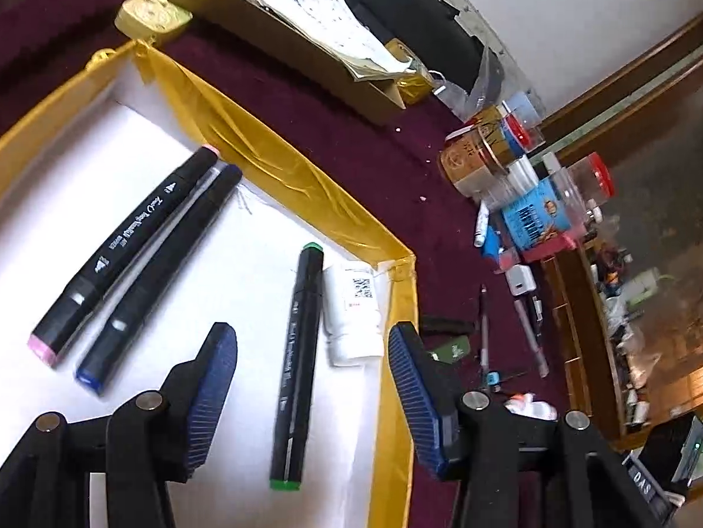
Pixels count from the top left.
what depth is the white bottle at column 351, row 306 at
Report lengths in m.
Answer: 0.199 m
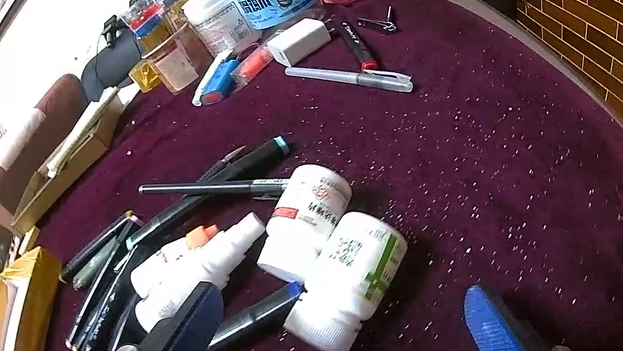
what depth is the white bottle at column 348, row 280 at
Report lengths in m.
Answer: 0.124 m
